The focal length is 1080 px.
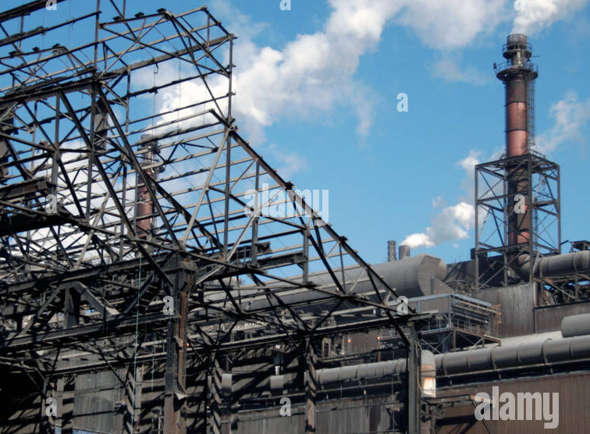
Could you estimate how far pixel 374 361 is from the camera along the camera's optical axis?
52.9 meters

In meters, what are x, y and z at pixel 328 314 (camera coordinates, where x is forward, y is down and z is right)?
(32.58, 2.97, 1.01)

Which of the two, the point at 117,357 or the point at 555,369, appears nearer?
the point at 117,357

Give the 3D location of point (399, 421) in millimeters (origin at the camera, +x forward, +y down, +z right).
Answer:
(38968, 7417, 3786)

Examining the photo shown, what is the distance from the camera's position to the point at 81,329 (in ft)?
97.1

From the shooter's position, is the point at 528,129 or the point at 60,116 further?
the point at 528,129

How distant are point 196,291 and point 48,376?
9.71m

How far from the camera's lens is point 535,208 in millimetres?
62140

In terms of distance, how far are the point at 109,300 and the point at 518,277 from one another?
33.1 metres

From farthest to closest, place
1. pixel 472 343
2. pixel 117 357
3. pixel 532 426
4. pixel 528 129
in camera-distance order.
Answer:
1. pixel 528 129
2. pixel 472 343
3. pixel 532 426
4. pixel 117 357

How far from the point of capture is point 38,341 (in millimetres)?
30558

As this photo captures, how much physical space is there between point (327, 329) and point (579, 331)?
63.1ft

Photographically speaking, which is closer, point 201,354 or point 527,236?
point 201,354

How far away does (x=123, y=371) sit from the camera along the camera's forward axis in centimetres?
3849

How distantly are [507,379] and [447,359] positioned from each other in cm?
359

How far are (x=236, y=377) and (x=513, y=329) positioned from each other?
76.9ft

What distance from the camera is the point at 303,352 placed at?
3473 cm

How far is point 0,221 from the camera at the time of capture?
85.7 ft

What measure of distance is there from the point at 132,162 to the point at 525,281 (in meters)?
38.4

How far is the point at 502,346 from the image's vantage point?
4874cm

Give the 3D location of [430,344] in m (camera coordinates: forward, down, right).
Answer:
(52.90, 6.28, 6.67)

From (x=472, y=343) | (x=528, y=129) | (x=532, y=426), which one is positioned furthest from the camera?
(x=528, y=129)

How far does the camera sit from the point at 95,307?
28.5 meters
